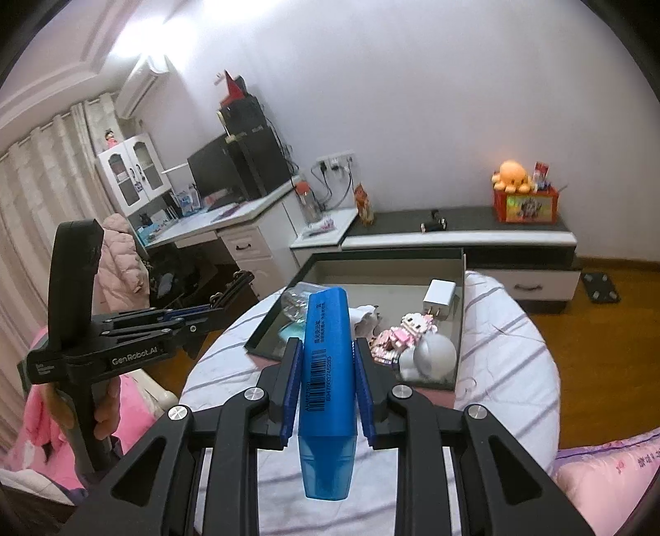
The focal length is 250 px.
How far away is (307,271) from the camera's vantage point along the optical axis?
1.545ft

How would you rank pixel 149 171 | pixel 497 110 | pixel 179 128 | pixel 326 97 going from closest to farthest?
1. pixel 497 110
2. pixel 326 97
3. pixel 179 128
4. pixel 149 171

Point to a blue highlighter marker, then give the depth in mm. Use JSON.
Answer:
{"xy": [326, 371], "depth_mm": 103}

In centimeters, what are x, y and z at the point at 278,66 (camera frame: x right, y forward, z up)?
(-26.9, 103.7, 123.3)

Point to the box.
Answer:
[459,313]

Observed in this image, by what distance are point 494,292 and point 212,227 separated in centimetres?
135.1

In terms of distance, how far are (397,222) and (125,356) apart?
1.296 metres

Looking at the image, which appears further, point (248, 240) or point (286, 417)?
point (248, 240)

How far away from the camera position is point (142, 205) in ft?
5.926

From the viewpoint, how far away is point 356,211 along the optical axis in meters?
1.440

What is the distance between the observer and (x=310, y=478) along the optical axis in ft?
0.270

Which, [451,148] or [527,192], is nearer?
[527,192]

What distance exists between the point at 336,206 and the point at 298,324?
1273 mm

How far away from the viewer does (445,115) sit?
94.0 cm

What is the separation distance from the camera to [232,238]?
128.6cm

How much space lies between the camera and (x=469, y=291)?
0.345 metres

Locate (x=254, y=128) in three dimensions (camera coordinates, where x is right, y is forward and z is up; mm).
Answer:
(-385, 1164, 840)

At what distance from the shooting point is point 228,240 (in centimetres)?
130.9

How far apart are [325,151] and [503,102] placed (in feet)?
3.400
